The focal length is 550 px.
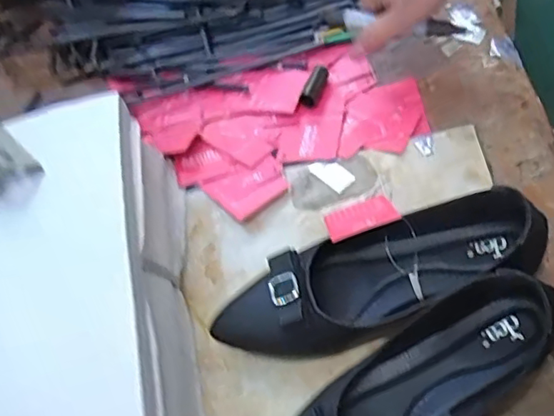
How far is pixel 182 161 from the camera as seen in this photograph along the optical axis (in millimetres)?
553

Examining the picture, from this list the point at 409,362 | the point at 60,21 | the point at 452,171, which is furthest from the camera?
the point at 60,21

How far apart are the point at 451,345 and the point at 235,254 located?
0.198 metres

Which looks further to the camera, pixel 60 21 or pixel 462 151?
pixel 60 21

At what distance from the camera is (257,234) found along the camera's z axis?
0.487 m

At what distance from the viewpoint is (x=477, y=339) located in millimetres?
369

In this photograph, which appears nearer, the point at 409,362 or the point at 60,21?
the point at 409,362

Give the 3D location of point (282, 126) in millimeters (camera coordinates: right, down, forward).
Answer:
(11, -71, 550)

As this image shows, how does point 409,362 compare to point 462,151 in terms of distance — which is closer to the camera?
point 409,362

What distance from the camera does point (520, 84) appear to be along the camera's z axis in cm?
51.1

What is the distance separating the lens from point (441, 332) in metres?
0.376

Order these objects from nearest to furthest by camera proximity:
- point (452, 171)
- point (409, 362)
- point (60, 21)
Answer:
1. point (409, 362)
2. point (452, 171)
3. point (60, 21)

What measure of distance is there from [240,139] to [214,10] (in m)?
0.169

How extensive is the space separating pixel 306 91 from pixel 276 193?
0.363ft

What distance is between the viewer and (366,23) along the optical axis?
1.705ft

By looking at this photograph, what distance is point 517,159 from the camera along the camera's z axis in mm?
464

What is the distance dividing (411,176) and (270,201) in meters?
0.123

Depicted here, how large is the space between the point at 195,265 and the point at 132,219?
6.9 centimetres

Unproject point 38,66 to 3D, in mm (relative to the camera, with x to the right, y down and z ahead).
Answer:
(-232, -137, 704)

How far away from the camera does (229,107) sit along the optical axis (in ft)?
1.905

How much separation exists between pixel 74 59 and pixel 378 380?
483mm

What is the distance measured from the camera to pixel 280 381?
41.5 cm

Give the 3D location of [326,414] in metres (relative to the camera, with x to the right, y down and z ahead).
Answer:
(0.032, 0.137, 0.356)
